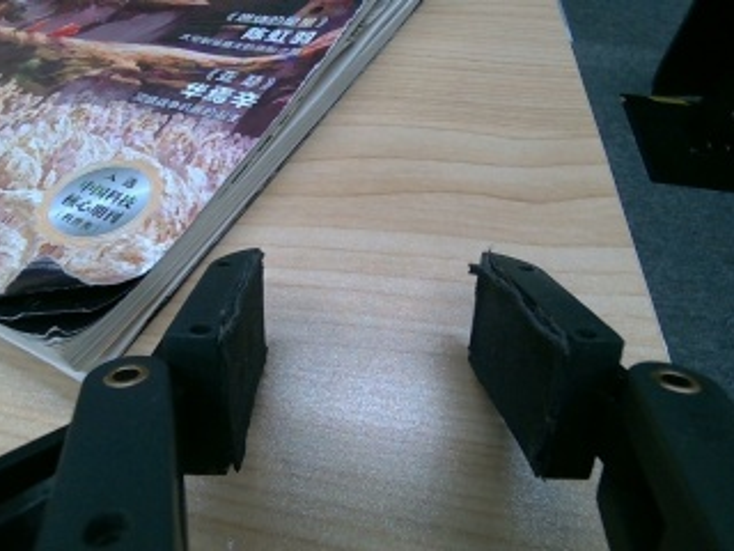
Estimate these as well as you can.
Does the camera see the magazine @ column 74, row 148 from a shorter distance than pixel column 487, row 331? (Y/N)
N

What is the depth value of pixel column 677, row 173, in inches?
41.7 in, roughly.

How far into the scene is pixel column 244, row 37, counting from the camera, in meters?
That's 0.157 m.

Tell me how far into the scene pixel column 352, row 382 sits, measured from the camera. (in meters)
Approximately 0.107 m.

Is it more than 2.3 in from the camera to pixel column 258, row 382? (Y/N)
Y

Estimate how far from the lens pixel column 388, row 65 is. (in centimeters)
It's 17.6 cm away.

